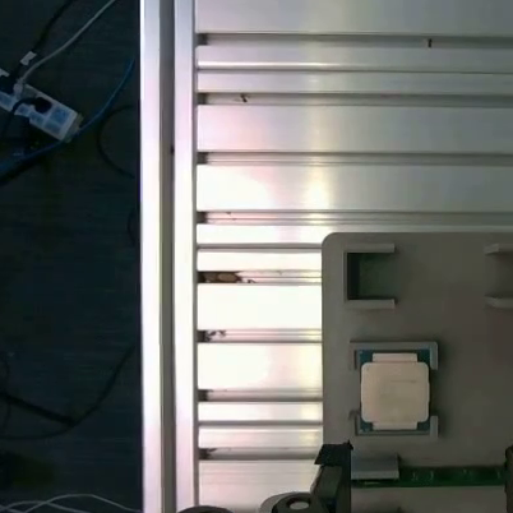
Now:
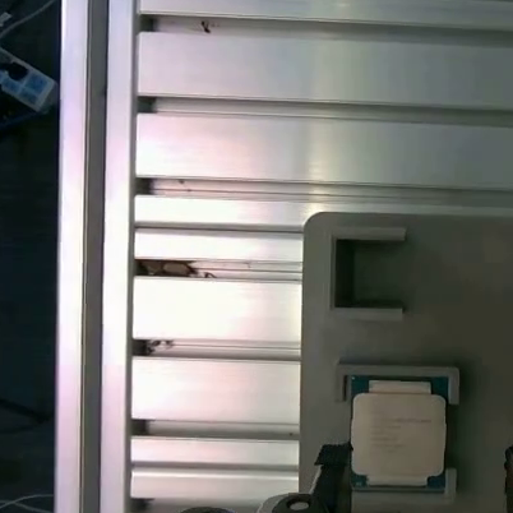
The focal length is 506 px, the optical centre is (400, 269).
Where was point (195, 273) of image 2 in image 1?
[241, 280]
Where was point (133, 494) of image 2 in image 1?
[200, 445]
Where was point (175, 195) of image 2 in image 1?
[224, 223]
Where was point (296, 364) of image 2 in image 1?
[318, 345]
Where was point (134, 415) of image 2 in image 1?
[199, 386]
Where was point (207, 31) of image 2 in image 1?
[245, 101]
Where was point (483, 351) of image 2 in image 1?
[455, 331]
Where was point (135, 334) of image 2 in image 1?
[199, 327]
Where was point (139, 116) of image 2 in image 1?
[198, 167]
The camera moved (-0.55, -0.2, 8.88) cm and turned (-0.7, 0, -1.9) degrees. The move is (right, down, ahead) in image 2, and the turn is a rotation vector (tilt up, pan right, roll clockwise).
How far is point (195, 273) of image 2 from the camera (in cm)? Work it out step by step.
In image 1: (241, 280)
Lens distortion: small
Corrected for the turn = (241, 280) rotated by (0.7, 0, 1.9) degrees = (241, 269)
Shift in x = 241 - 195 = 46 px
Pixels from centre = 241 - 400 = -159 px
Depth = (focal length * move right - pixels from centre * move ahead) / shift = (506 * (-0.55) - (-159) * 8.88) / 46 = (-278.3 - (-1411.92)) / 46 = 1133.62 / 46 = 24.6 cm
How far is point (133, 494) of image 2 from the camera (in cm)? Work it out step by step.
In image 1: (200, 445)
Lens distortion: small
Corrected for the turn = (200, 445) rotated by (0.7, 0, 1.9) degrees = (195, 431)
Shift in y = 431 - 494 = -63 px
Pixels from centre = 431 - 269 = 162 px
Depth = (focal length * move down - pixels from centre * move ahead) / shift = (506 * (-0.2) - 162 * 8.88) / (-63) = (-101.2 - 1438.56) / (-63) = -1539.76 / (-63) = 24.4 cm
